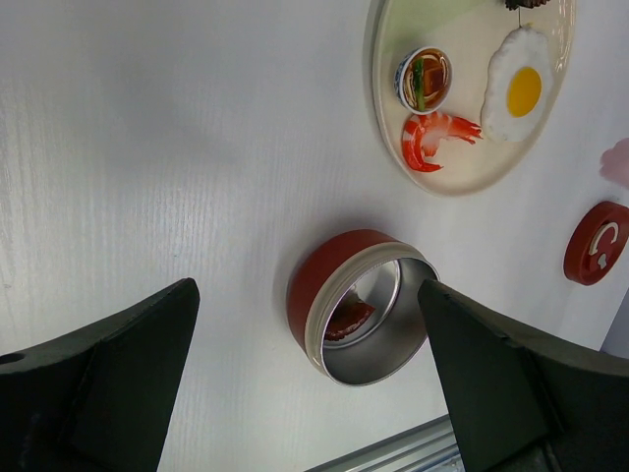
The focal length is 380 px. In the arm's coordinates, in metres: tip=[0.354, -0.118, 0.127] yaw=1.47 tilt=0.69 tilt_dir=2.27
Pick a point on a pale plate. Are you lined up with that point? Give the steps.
Pale plate: pixel (468, 29)
Where the gripper would land, going straight down: (221, 209)
Offset right in the image ≈ 0.190 m
Offset up in the image ≈ 0.113 m
Image right, in the arm's axes = (cos(yaw), sin(yaw)) = (cos(1.47), sin(1.47)) = (0.101, 0.995)
Image up, in the arm's axes = (-sin(yaw), cos(yaw)) = (-0.995, 0.101)
Move = offset right × image right + offset up × image up = 0.190 × (0.101, 0.995) + 0.113 × (-0.995, 0.101) = (-0.093, 0.200) m
Goal = tip + move = (0.354, -0.118) + (-0.093, 0.200) = (0.261, 0.082) m
Distance to move = √((-0.093)² + 0.200²) = 0.221 m
Lined up (within 0.02 m)? 0.221 ≥ 0.02, so no
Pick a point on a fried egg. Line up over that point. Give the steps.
Fried egg: pixel (521, 71)
Where the gripper would land, going straight down: (221, 209)
Offset right in the image ≈ 0.250 m
Offset up in the image ≈ 0.086 m
Image right, in the arm's axes = (cos(yaw), sin(yaw)) = (cos(1.47), sin(1.47)) = (0.101, 0.995)
Image up, in the arm's axes = (-sin(yaw), cos(yaw)) = (-0.995, 0.101)
Move = offset right × image right + offset up × image up = 0.250 × (0.101, 0.995) + 0.086 × (-0.995, 0.101) = (-0.060, 0.257) m
Goal = tip + move = (0.354, -0.118) + (-0.060, 0.257) = (0.294, 0.139) m
Distance to move = √((-0.060)² + 0.257²) = 0.264 m
Already lined up (within 0.02 m)? 0.264 ≥ 0.02, so no
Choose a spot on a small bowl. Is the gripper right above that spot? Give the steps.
Small bowl: pixel (398, 83)
Where the gripper would land, going straight down: (221, 209)
Offset right in the image ≈ 0.114 m
Offset up in the image ≈ 0.075 m
Image right, in the arm's axes = (cos(yaw), sin(yaw)) = (cos(1.47), sin(1.47)) = (0.101, 0.995)
Image up, in the arm's axes = (-sin(yaw), cos(yaw)) = (-0.995, 0.101)
Move = offset right × image right + offset up × image up = 0.114 × (0.101, 0.995) + 0.075 × (-0.995, 0.101) = (-0.063, 0.121) m
Goal = tip + move = (0.354, -0.118) + (-0.063, 0.121) = (0.291, 0.003) m
Distance to move = √((-0.063)² + 0.121²) = 0.136 m
Lined up (within 0.02 m)? 0.136 ≥ 0.02, so no
